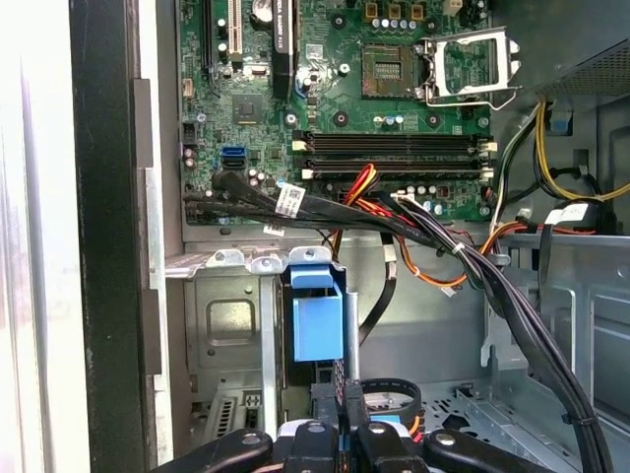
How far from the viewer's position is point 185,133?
28.2 cm

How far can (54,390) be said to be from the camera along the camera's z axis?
298mm

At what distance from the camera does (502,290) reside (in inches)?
9.30

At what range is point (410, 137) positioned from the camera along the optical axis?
0.994 ft

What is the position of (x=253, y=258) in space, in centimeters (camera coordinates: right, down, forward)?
(-2.4, 0.7, 15.8)

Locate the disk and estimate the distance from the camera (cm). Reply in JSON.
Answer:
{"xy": [317, 326], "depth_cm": 16.2}

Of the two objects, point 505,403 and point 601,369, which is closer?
point 601,369

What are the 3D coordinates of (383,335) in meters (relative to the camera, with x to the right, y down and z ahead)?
(0.059, 0.080, 0.329)

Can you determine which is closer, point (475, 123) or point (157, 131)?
point (157, 131)

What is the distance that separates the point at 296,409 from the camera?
0.548 ft

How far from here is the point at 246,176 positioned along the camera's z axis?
11.53 inches

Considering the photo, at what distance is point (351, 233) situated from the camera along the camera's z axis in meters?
0.315

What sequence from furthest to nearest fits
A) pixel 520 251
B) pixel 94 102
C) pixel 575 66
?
1. pixel 520 251
2. pixel 575 66
3. pixel 94 102

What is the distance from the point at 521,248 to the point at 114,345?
0.275 m

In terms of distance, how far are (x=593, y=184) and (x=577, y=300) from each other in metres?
0.156

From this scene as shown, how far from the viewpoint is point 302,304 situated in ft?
0.526

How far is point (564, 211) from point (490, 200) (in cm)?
7.2

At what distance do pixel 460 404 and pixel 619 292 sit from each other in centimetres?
15.5
